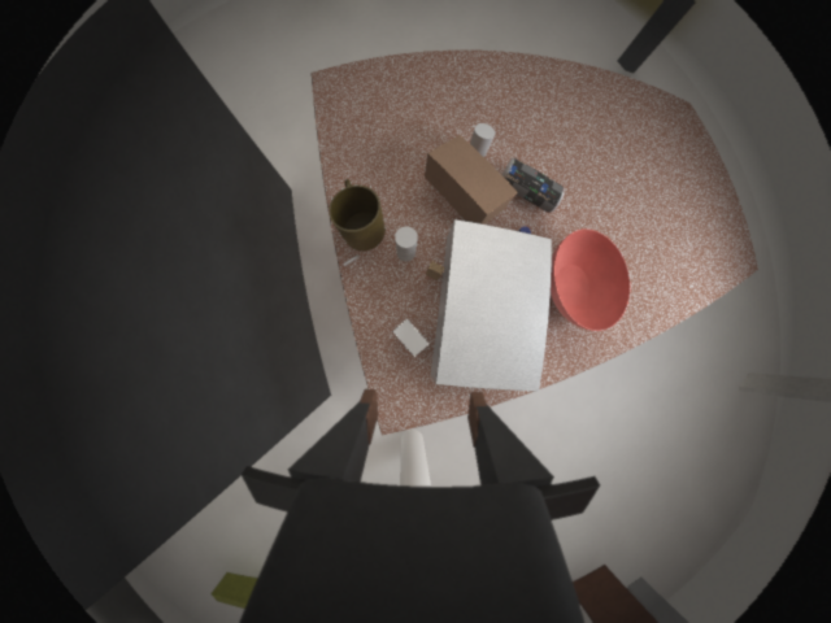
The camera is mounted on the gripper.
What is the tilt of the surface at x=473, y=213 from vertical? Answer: 0 deg.
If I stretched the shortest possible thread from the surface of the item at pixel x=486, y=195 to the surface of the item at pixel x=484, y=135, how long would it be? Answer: 2.8cm.
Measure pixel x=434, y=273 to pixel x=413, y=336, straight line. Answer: 11.0cm.
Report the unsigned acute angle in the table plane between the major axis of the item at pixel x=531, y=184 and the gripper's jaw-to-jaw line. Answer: 25 deg.
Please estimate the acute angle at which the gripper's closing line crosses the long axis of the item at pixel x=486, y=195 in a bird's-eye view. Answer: 49 deg.
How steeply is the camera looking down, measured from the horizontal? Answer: 86 deg.
